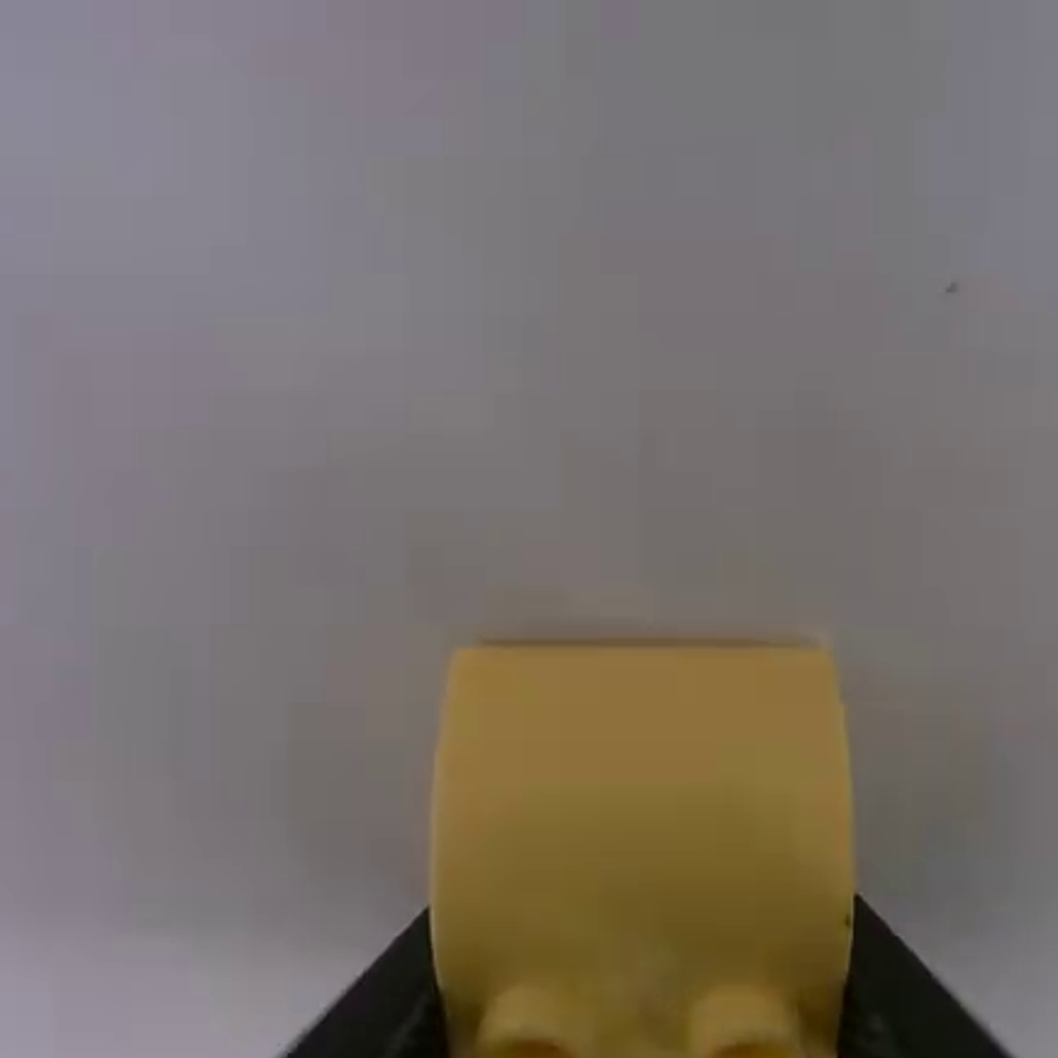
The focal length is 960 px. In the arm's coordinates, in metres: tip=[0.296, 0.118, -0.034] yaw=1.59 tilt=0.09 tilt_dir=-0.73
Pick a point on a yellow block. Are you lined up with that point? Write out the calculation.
Yellow block: pixel (639, 820)
Spot straight below the gripper: (648, 947)
Offset right in the picture: about 0.000 m
Offset up in the picture: about 0.026 m
Picture right, in the arm's axes = (cos(yaw), sin(yaw)) = (cos(1.59), sin(1.59)) = (-0.019, 1.000)
Picture up, in the arm's axes = (-sin(yaw), cos(yaw)) = (-1.000, -0.019)
Move = offset right * picture right + offset up * picture up = 0.000 * (-0.019, 1.000) + 0.026 * (-1.000, -0.019) = (-0.026, 0.000) m
New position = tip + move = (0.296, 0.118) + (-0.026, 0.000) = (0.270, 0.118) m
Length of the move = sqrt((-0.026)^2 + 0.000^2) = 0.026 m
Lined up (within 0.02 m)? 0.026 >= 0.02, so no
